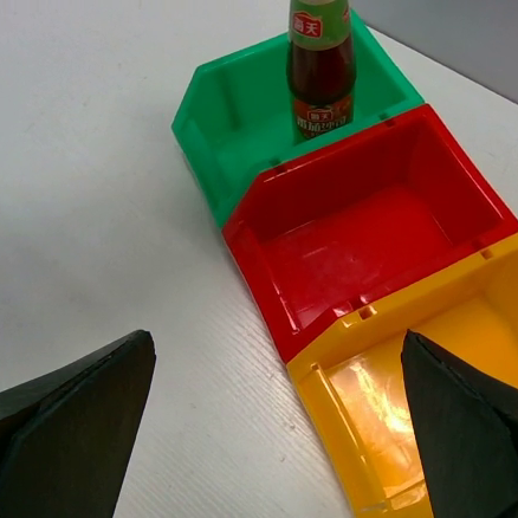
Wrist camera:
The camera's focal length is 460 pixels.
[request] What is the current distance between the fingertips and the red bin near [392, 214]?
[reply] 27.3 centimetres
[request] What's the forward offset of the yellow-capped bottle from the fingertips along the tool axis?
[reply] 23.5 centimetres
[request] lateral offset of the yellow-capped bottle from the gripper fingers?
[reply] right by 2.0 centimetres
